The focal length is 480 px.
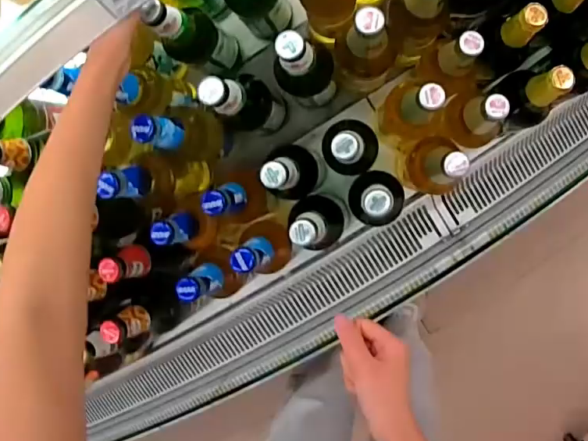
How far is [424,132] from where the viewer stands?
566mm

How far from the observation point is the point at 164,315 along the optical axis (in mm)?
600

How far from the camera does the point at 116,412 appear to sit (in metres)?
0.804

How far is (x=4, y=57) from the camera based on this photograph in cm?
35.8

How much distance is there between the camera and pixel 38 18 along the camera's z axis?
349mm

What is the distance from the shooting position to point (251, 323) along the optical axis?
2.690ft

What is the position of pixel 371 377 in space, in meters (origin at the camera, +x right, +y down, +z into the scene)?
(0.060, 0.132, 0.381)

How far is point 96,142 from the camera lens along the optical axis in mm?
353

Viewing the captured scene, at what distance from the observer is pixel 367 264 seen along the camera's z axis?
77.5cm

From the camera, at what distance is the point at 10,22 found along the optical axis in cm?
34.8
